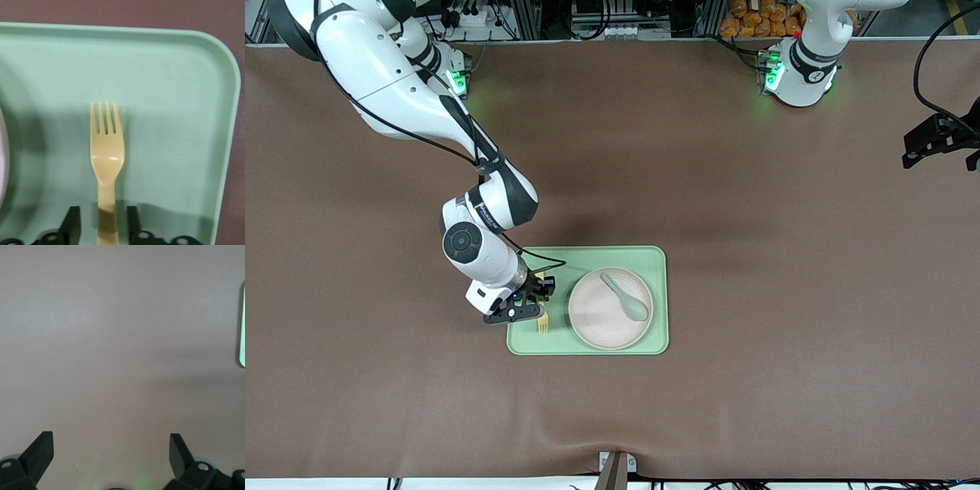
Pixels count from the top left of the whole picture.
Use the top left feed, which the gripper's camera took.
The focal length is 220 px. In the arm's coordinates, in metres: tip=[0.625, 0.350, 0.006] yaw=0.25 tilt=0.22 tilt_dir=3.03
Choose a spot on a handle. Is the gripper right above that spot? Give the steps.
Handle: pixel (107, 215)
Spot straight below the gripper: (103, 219)
Offset right in the image ≈ 0.007 m
Offset up in the image ≈ 0.010 m
Image right, in the arm's axes = (cos(yaw), sin(yaw)) = (cos(0.25), sin(0.25)) = (0.969, 0.247)
Image up, in the arm's axes = (-sin(yaw), cos(yaw)) = (-0.247, 0.969)
Move = offset right · image right + offset up · image up = 0.007 · (0.969, 0.247) + 0.010 · (-0.247, 0.969) = (0.004, 0.011) m
Target = tip + move = (0.625, 0.350) + (0.004, 0.011) = (0.629, 0.361) m
Distance to move = √(0.004² + 0.011²) = 0.012 m
Lined up (within 0.02 m)? 0.012 < 0.02, so yes
